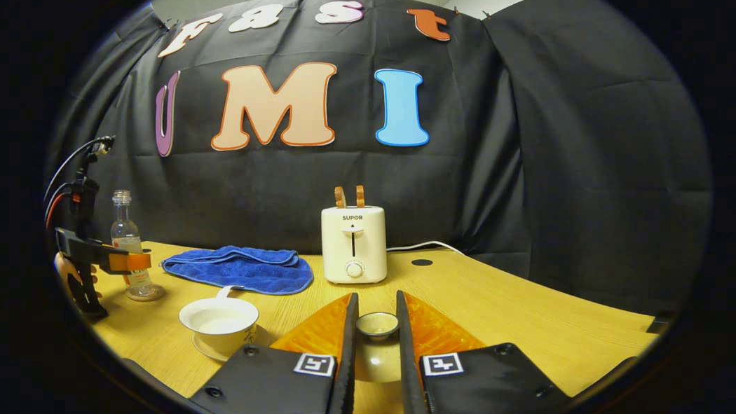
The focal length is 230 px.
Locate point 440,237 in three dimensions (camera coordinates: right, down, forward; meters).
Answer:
(0.229, 0.113, 0.685)

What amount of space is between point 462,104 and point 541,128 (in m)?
0.285

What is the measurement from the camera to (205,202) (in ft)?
1.875

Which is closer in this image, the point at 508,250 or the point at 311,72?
the point at 311,72

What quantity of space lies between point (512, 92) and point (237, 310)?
39.19 inches

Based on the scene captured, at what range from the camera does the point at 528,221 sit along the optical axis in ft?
1.944

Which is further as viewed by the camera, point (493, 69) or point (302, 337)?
point (493, 69)

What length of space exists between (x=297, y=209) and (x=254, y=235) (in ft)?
0.561

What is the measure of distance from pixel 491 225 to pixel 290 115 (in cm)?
73.7

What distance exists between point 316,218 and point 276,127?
12.73 inches

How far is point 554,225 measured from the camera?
19.58 inches

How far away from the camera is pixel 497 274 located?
1.367ft

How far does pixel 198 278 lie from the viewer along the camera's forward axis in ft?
1.131

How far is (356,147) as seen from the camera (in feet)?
2.067

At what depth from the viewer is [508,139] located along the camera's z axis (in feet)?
1.986

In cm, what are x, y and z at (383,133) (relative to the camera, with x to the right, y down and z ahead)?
(4.5, -24.7, 63.4)

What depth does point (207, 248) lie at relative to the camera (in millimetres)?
601

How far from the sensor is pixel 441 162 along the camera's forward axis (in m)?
0.649

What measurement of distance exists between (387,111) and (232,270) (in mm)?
644

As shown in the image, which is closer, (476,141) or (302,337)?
(302,337)

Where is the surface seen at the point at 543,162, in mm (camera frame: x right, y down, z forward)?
(532, -149, 522)

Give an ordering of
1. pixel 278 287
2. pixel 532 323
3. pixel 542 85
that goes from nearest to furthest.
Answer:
pixel 532 323 < pixel 278 287 < pixel 542 85

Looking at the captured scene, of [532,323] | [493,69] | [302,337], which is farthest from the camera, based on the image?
[493,69]
